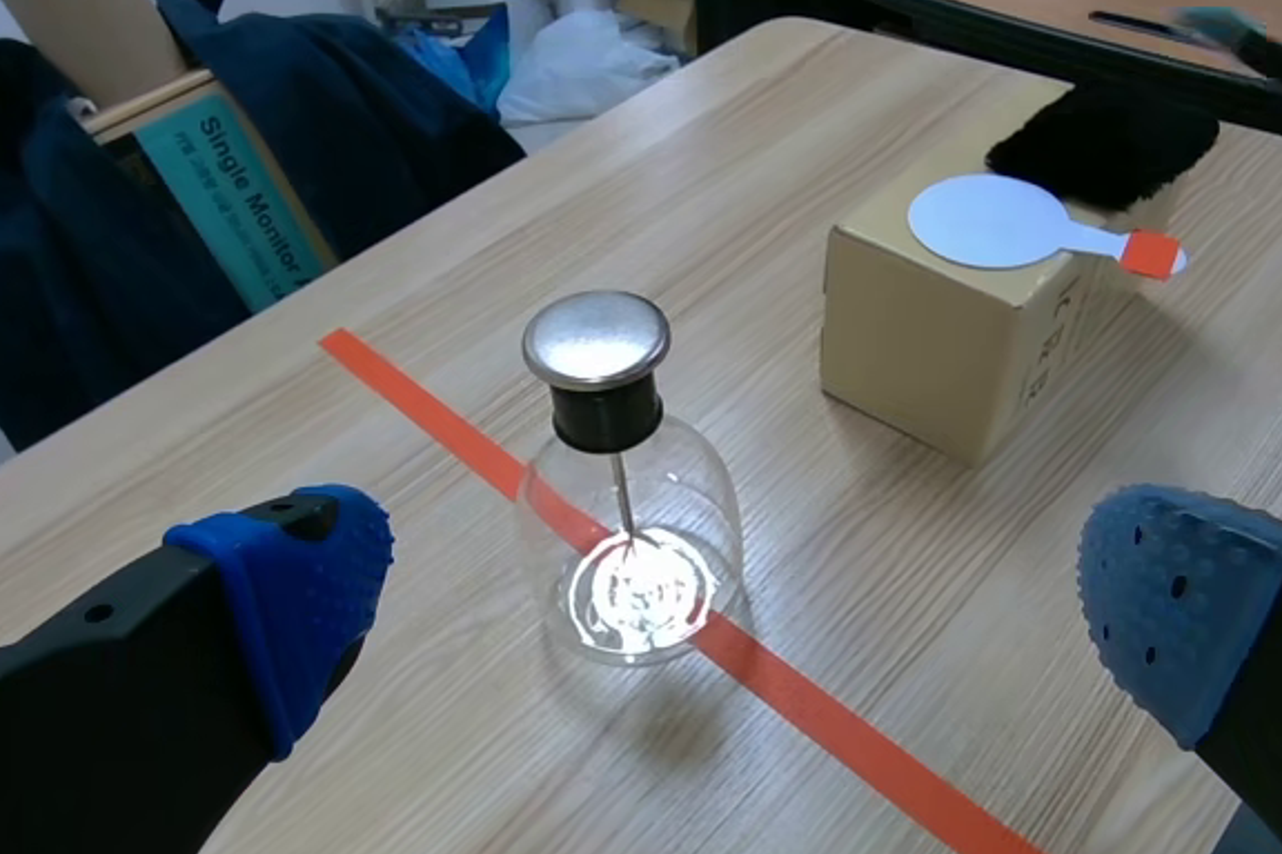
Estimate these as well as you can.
comparing the metal cap @ (595, 341) and the flask, the one that's actually smaller is the metal cap.
Going from the flask @ (628, 512) to the metal cap @ (595, 341) in camera left/right, up/down and forward/back terms: 0.9 centimetres left, 5.7 centimetres up and 4.0 centimetres back.
Left/right direction to push the flask to the cardboard box @ (940, 348): right.
